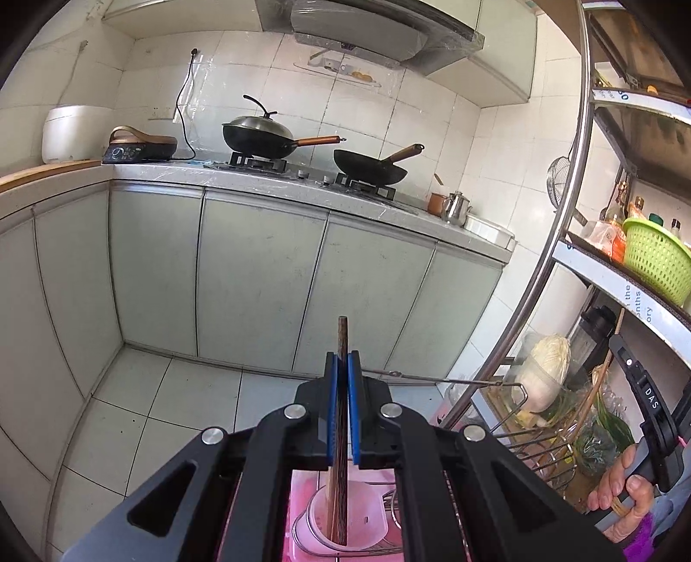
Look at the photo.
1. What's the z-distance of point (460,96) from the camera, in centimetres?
It's 109.7 centimetres away.
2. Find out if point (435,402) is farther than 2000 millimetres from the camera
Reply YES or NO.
NO
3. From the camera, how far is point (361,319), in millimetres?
That's 985 millimetres.
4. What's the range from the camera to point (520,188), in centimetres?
The depth is 91.3 centimetres.
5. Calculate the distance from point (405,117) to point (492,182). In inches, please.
I get 21.8 inches.
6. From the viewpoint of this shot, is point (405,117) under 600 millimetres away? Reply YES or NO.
NO
